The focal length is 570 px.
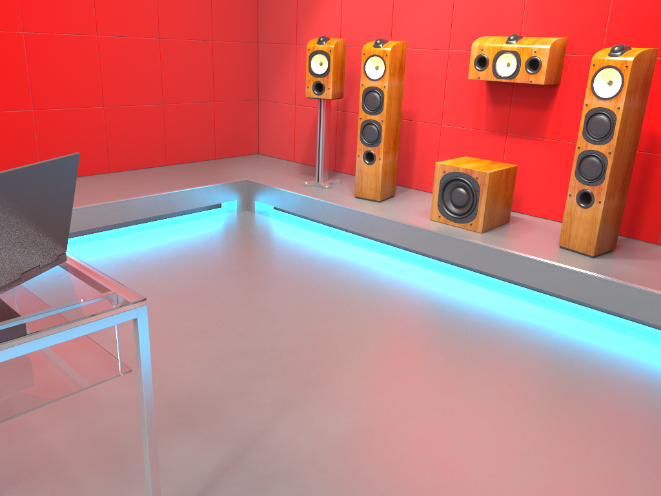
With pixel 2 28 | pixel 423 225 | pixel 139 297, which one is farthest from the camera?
pixel 2 28

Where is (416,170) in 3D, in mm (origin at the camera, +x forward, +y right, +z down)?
(4277, 644, -576)

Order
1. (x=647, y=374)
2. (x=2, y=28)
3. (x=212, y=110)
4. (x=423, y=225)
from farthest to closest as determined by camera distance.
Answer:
(x=212, y=110) → (x=2, y=28) → (x=423, y=225) → (x=647, y=374)

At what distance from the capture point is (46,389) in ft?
4.23

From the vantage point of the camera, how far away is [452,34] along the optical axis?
3.84 metres

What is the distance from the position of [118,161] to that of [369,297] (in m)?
2.54

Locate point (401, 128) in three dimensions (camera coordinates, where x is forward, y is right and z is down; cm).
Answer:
(429, 53, -90)

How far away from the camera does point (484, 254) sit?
10.3 ft

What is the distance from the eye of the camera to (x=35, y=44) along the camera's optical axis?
3.83 metres

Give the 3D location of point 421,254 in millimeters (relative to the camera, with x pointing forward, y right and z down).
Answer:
(3681, 583, 44)

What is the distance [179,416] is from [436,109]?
289 centimetres

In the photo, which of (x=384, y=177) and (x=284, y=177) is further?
(x=284, y=177)

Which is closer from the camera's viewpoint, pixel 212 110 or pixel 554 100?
pixel 554 100

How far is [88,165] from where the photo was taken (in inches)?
169

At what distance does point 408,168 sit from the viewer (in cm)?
432

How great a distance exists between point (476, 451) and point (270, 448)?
2.20 feet

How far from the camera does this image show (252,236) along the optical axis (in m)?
3.89

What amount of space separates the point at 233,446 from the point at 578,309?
1.98 m

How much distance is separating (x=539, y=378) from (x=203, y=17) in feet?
12.7

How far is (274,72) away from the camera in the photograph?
5.09m

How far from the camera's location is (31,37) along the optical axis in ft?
12.5

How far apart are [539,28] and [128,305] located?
123 inches

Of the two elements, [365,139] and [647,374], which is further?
[365,139]
